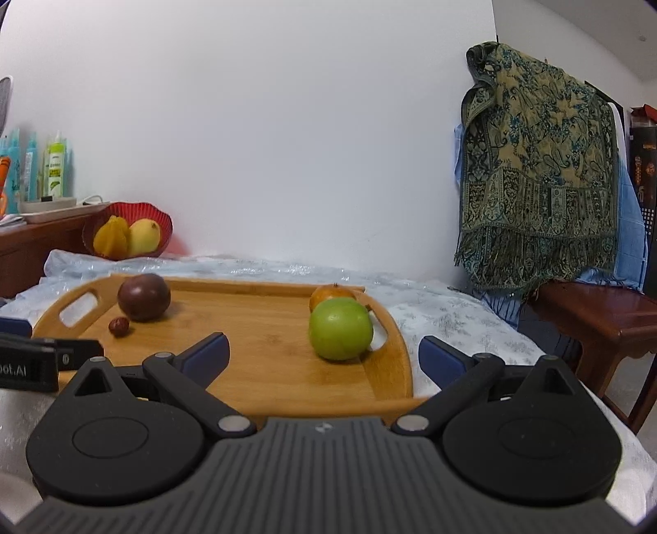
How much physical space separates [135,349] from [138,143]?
0.664 meters

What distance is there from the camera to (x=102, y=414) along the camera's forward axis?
4.9cm

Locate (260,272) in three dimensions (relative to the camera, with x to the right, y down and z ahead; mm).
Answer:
(-122, 20, 564)

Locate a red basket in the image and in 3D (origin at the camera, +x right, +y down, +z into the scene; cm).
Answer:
(127, 234), at (-39.6, -5.5, 52.0)

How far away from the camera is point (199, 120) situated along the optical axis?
26.12 inches

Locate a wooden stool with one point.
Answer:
(596, 325)

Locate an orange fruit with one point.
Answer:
(331,293)

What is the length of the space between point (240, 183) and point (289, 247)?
0.198 m

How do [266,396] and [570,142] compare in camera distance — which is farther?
[570,142]

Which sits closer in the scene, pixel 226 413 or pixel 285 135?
pixel 226 413

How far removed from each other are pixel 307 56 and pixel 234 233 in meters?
0.488

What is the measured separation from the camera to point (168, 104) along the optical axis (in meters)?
0.647

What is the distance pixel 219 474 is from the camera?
0.041 metres

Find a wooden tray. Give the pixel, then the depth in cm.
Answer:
(267, 370), 25.3 cm

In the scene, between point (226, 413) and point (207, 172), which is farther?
point (207, 172)

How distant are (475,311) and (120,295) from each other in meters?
0.525

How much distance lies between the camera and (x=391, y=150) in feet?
2.293

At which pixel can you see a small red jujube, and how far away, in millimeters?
(118,327), 256 millimeters

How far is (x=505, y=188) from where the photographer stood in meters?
0.582

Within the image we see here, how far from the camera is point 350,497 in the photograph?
1.49 inches

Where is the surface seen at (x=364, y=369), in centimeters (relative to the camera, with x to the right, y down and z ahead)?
(3.5, 9.7, 26.5)

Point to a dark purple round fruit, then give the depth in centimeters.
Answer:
(144, 297), 29.1 centimeters

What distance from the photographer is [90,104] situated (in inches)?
24.52
